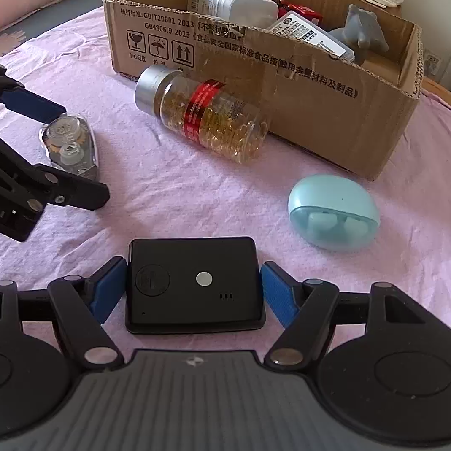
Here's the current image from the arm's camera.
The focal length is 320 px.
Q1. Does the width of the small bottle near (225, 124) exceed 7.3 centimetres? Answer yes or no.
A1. No

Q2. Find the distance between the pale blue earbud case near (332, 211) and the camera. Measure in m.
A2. 0.163 metres

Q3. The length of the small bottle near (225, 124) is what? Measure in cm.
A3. 9.6 centimetres

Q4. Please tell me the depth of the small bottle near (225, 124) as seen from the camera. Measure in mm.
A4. 185 millimetres

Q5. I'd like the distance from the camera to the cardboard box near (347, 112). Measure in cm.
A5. 17.1 centimetres

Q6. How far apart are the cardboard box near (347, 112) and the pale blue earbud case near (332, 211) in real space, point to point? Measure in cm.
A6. 6.2 centimetres

